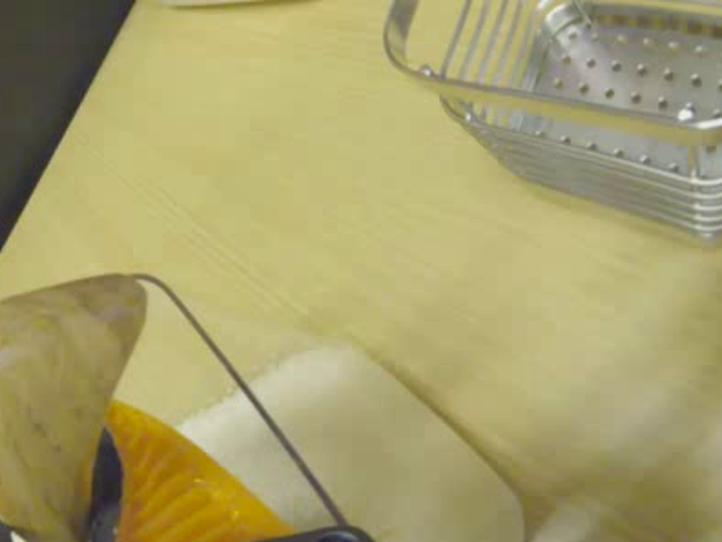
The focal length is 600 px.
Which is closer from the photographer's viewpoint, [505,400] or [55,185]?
[505,400]

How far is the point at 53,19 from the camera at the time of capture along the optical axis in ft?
1.395

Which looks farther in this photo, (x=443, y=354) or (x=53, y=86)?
(x=53, y=86)

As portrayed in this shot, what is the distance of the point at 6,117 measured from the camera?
0.446 m

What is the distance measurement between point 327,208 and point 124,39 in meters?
0.342

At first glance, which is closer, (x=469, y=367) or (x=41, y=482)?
(x=41, y=482)

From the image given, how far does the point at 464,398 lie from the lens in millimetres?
237

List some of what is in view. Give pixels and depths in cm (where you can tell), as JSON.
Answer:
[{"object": "wooden spoon", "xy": [41, 396], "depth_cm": 8.4}, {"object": "chopstick holder", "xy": [602, 41]}]

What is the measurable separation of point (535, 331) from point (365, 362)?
0.078 metres

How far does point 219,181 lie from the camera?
363 mm

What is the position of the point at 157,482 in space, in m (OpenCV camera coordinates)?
(-0.033, 0.046, 0.103)

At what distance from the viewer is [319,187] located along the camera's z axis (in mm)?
316

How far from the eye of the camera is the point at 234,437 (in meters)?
0.282

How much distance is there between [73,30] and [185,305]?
12.52 inches

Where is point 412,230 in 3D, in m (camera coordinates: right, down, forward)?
(0.024, -0.020, 0.276)

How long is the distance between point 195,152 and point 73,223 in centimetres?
14.1

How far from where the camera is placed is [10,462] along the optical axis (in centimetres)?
7.9

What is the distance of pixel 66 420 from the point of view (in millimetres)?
87
